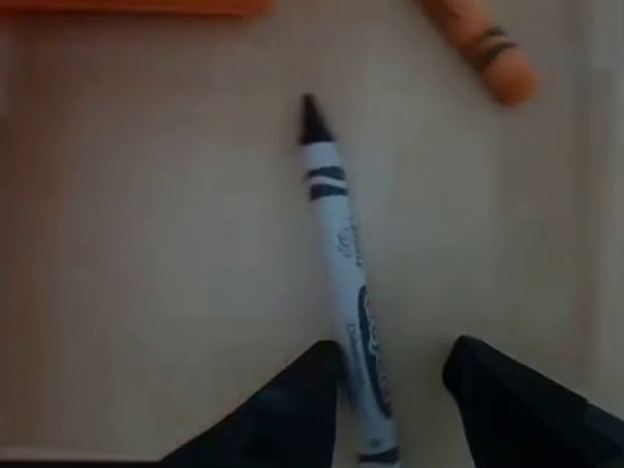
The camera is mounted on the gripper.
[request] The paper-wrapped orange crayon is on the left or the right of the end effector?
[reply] Right.
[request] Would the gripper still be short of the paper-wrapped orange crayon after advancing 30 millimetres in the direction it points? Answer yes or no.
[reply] No.
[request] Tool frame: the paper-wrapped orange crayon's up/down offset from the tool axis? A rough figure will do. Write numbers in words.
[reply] Sixty-three millimetres up.
